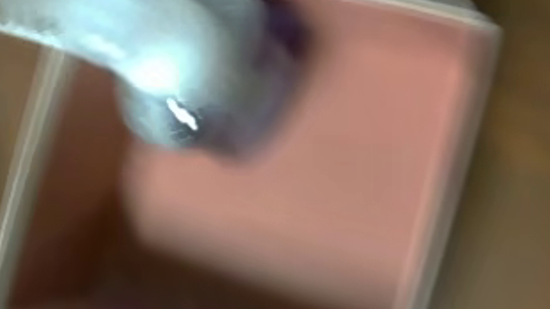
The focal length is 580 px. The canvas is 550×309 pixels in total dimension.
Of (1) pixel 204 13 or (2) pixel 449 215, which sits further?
(2) pixel 449 215

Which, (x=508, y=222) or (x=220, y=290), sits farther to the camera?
(x=220, y=290)

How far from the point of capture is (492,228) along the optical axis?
30.5 centimetres

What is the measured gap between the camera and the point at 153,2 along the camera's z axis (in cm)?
21.0

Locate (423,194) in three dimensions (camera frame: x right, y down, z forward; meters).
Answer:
(0.082, 0.022, 0.315)

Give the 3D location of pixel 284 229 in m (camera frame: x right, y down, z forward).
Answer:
(0.006, 0.044, 0.333)

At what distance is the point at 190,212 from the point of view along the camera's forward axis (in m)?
0.35

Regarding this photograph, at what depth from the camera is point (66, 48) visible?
0.21 metres

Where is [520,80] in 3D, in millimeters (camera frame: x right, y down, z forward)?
(133, -40, 309)

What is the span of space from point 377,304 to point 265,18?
0.17 metres

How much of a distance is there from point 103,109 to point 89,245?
0.278 ft

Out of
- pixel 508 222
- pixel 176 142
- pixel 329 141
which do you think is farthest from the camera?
pixel 329 141

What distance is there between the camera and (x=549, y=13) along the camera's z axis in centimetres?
30.8

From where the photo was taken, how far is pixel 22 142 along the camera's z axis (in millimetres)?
384

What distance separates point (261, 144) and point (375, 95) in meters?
0.07

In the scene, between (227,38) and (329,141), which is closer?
(227,38)

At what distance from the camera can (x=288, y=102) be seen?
0.33m

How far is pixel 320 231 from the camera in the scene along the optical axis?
328mm

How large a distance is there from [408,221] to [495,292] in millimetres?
59

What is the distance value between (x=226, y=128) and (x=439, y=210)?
0.11 metres

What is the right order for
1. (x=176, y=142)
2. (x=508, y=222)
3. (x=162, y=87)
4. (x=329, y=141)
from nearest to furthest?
(x=162, y=87)
(x=176, y=142)
(x=508, y=222)
(x=329, y=141)

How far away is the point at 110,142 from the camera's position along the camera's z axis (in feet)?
1.12

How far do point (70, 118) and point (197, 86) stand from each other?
0.315 feet
